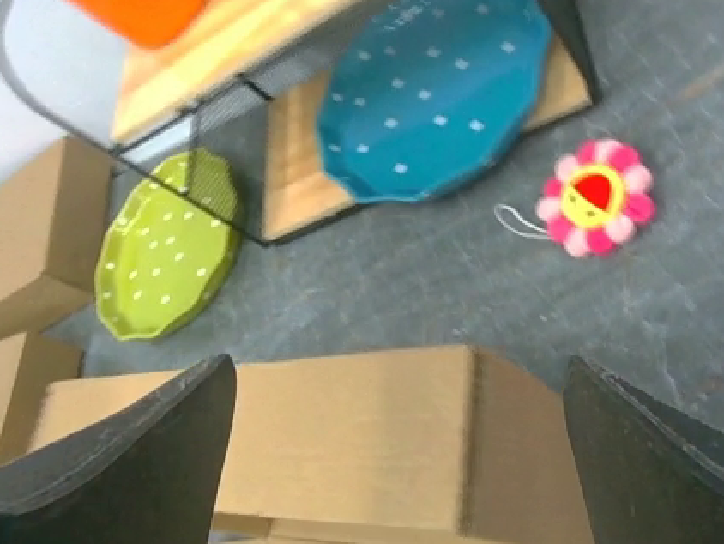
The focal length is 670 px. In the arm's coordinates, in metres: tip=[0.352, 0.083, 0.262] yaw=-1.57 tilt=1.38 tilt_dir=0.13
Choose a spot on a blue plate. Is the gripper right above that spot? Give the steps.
Blue plate: pixel (434, 88)
Going straight down, the gripper lands at: (673, 510)
Offset right in the picture ~ -0.110 m
Offset up in the picture ~ 0.307 m
Picture right, in the arm's axes = (cos(yaw), sin(yaw)) = (cos(-1.57), sin(-1.57)) = (0.001, -1.000)
Picture up, in the arm's axes = (-sin(yaw), cos(yaw)) = (1.000, 0.001)
Move = offset right * picture right + offset up * picture up = -0.110 * (0.001, -1.000) + 0.307 * (1.000, 0.001) = (0.307, 0.110) m
New position = tip + move = (0.352, 0.083) + (0.307, 0.110) = (0.659, 0.193) m
Length of the move = sqrt(0.307**2 + 0.110**2) = 0.326 m
Lined up (within 0.02 m)? 0.326 >= 0.02, so no
